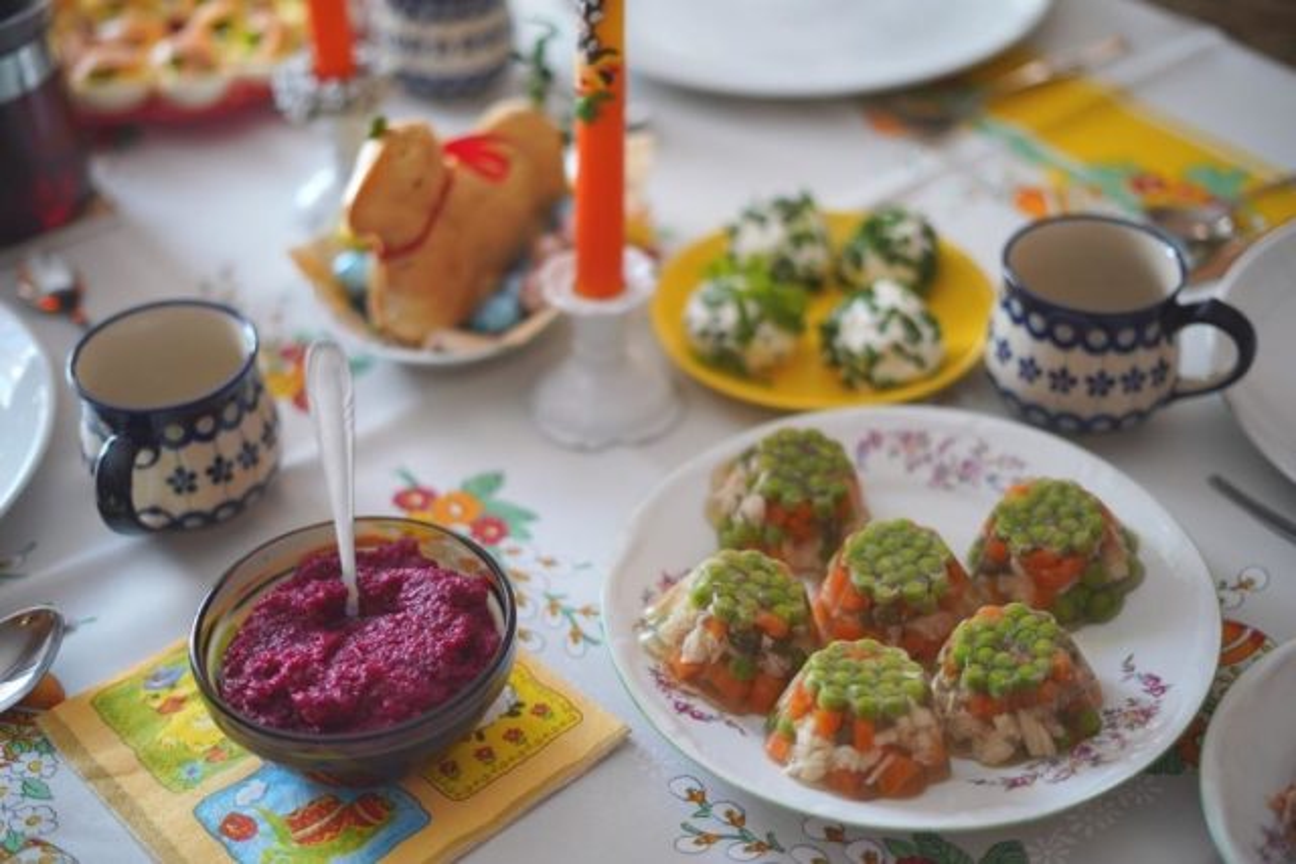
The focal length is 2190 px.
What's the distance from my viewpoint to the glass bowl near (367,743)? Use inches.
33.2 inches

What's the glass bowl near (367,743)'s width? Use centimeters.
12.8 centimeters

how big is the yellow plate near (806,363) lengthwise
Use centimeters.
17.0 centimeters

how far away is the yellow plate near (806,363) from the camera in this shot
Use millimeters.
1114 millimeters

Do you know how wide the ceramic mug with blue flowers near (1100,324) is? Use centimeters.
12.5 centimeters

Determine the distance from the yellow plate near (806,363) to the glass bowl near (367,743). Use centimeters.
36.5 centimeters

